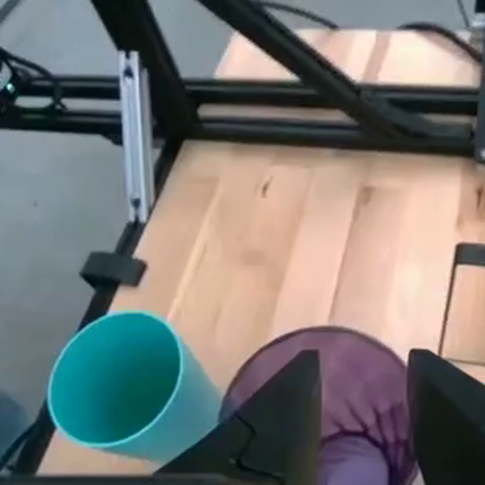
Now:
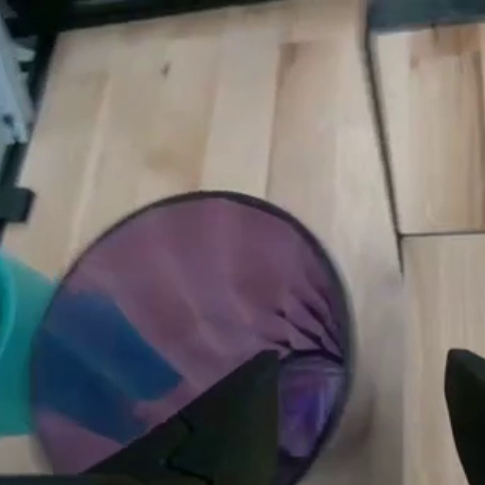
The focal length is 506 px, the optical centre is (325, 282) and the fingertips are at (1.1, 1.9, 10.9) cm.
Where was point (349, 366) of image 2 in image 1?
[397, 462]
